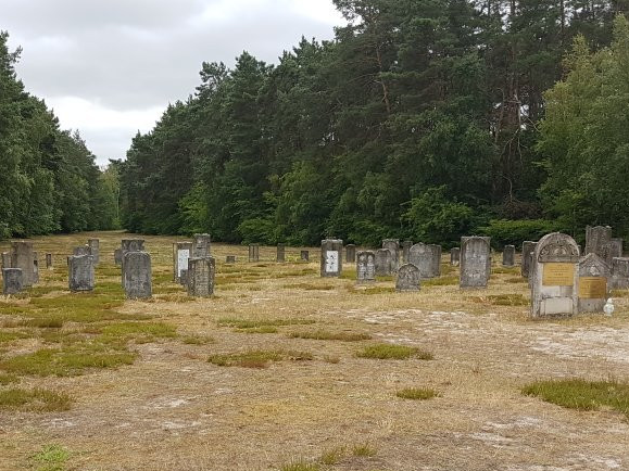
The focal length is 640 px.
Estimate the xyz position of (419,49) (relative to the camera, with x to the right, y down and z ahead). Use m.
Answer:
(7.11, -12.84, 47.30)

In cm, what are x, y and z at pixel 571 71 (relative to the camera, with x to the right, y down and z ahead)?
(1558, -996, 4287)

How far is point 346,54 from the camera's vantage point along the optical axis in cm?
5094

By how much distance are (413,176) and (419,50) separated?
28.8ft

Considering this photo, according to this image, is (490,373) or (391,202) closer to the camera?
(490,373)

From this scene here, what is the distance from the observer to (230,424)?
695 cm

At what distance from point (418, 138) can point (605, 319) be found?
31.7 metres

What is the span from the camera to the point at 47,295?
65.3 feet

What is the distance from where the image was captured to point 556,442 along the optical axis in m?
6.74

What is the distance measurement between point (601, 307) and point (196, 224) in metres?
60.6

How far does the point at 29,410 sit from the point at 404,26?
44.6m

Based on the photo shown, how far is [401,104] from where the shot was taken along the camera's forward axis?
157 ft

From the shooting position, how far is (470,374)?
9763 millimetres

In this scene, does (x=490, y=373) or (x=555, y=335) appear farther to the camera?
(x=555, y=335)

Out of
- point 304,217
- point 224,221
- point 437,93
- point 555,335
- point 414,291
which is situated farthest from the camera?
point 224,221

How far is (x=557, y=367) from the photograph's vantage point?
34.6ft

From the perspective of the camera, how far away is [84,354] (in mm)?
10672

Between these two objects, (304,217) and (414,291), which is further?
(304,217)

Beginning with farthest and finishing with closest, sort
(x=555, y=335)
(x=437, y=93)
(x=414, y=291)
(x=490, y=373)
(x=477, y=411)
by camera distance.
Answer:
(x=437, y=93)
(x=414, y=291)
(x=555, y=335)
(x=490, y=373)
(x=477, y=411)

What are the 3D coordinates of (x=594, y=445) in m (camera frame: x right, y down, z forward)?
(2.77, 2.11, 6.66)

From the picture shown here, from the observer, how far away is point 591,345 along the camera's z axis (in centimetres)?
1247

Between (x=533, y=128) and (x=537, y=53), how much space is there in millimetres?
4828

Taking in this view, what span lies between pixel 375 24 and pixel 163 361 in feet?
144
